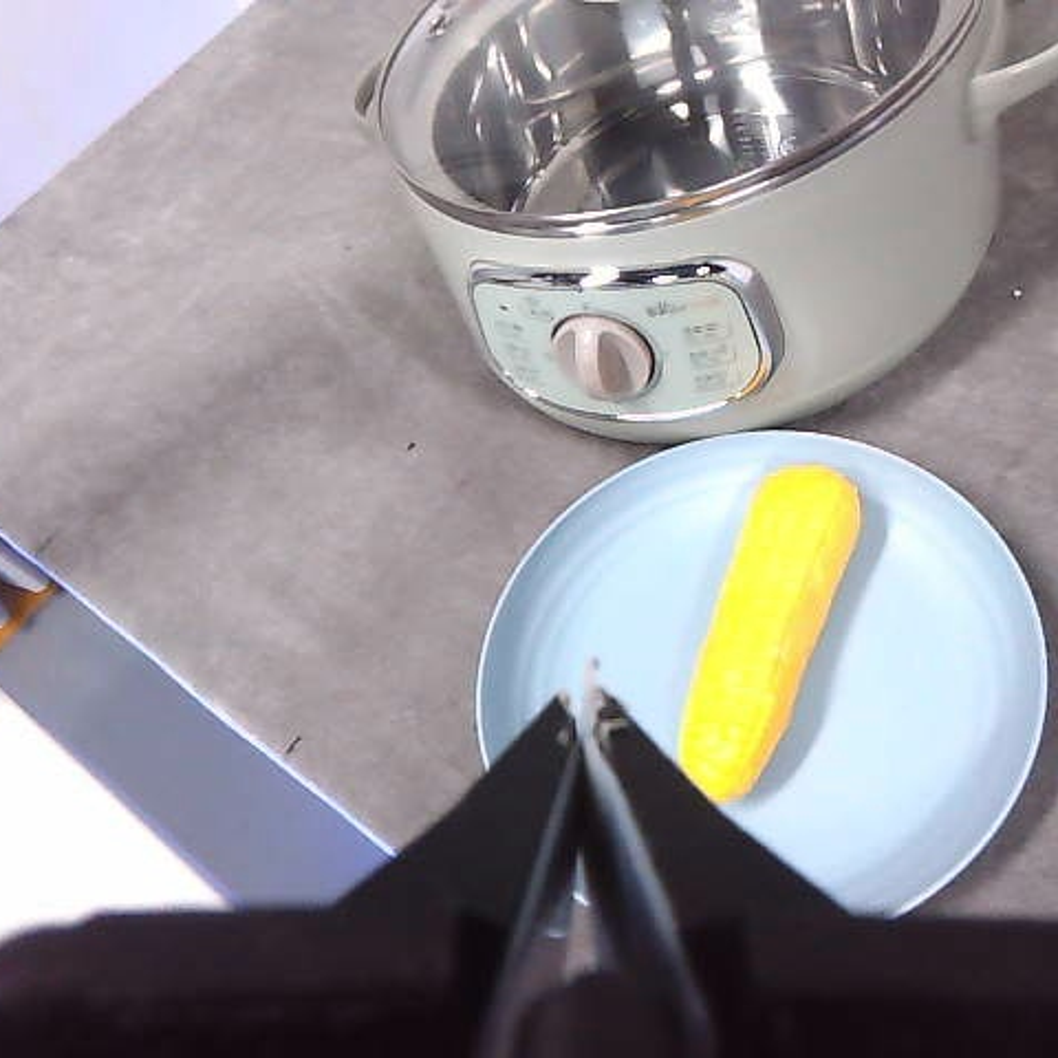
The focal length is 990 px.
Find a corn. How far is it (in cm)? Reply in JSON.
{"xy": [770, 627], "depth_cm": 34.1}
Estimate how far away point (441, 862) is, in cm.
8.6
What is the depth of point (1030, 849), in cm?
31.2
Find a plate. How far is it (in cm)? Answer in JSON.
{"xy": [964, 728], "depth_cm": 33.3}
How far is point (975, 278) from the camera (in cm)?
44.5
